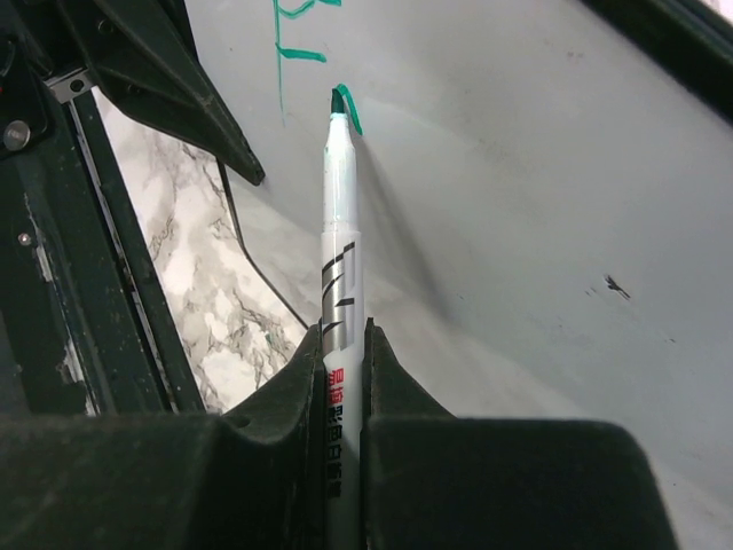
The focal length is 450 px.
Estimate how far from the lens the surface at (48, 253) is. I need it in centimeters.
41.1

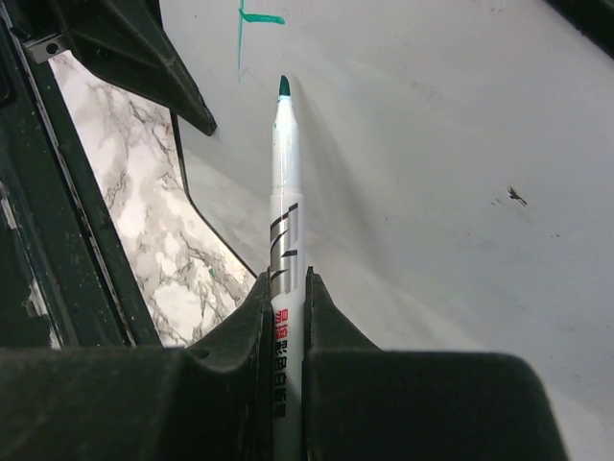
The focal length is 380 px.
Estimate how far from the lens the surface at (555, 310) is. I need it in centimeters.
11.8

